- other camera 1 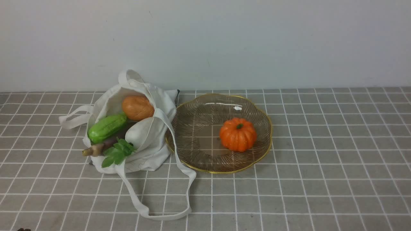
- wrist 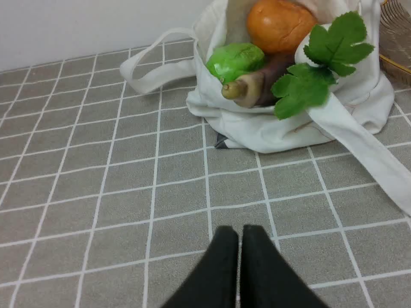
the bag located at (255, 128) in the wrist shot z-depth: 0.339 m
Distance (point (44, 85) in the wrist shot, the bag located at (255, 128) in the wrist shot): 0.314 m
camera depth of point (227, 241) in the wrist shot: 0.102 m
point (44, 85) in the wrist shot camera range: 0.516 m
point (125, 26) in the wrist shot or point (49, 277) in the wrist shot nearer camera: point (49, 277) in the wrist shot
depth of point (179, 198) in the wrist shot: 0.322 m
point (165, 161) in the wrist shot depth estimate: 0.360 m
